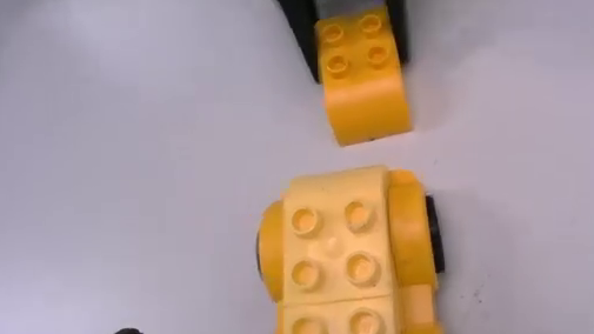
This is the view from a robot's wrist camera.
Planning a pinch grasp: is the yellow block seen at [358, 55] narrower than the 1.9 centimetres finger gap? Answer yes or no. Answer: No
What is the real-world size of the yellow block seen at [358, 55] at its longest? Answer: 5.3 centimetres
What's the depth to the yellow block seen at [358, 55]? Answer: 18.6 centimetres
